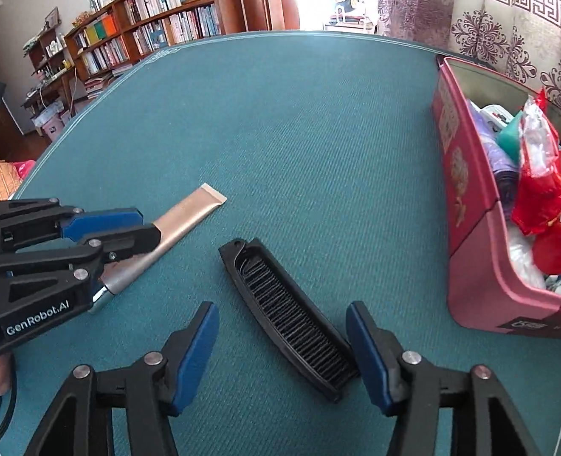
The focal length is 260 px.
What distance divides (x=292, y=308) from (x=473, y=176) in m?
0.122

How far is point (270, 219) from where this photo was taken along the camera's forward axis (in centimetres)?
16.9

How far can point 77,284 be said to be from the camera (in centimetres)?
8.2

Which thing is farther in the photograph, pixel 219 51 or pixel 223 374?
pixel 219 51

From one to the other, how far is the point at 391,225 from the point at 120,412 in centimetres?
20.5

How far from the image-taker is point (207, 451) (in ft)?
0.303

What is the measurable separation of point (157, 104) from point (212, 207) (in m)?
0.235

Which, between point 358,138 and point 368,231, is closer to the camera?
point 368,231

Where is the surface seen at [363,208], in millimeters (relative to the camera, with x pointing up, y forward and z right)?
(13, 165, 54)

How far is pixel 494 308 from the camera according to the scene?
84 mm

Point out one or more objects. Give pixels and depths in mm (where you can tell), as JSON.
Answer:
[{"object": "red canister", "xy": [559, 239]}, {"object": "red snack packet", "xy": [537, 188]}, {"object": "red tin box", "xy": [469, 226], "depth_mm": 113}, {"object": "black folding comb", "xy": [287, 319], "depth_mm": 119}, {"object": "bookshelf", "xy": [151, 30]}]

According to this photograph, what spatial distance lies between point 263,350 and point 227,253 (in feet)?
0.179

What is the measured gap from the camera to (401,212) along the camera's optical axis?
0.160 meters

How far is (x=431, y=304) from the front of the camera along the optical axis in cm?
12.4

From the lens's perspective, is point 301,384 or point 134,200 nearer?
point 301,384

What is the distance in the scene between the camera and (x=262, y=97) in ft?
0.864

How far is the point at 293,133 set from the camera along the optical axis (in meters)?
0.218

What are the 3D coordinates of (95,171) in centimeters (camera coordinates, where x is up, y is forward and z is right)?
(6.9, 24.3, -21.4)
